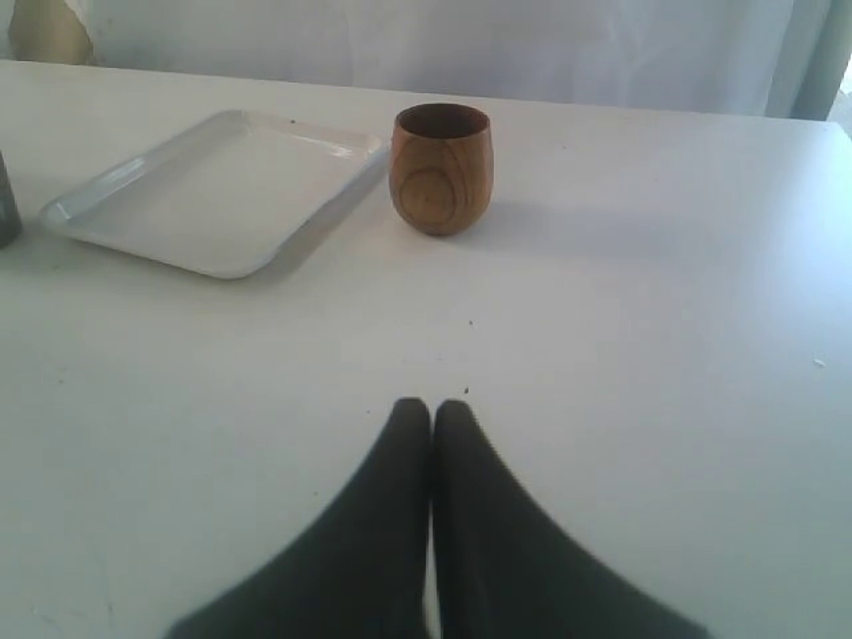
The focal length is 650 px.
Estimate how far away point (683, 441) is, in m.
0.32
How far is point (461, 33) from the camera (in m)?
0.74
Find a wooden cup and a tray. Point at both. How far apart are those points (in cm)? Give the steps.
Wooden cup: pixel (441, 167), depth ≈ 44.3 cm
Tray: pixel (214, 195), depth ≈ 53.1 cm
Offset in the image plane ≈ 18.0 cm
Depth offset = 53.1 - 44.3 = 8.8 cm
Distance = √(offset in the image plane² + depth offset²) = √(18.0² + 8.8²) = 20.0 cm
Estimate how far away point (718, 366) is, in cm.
36.8
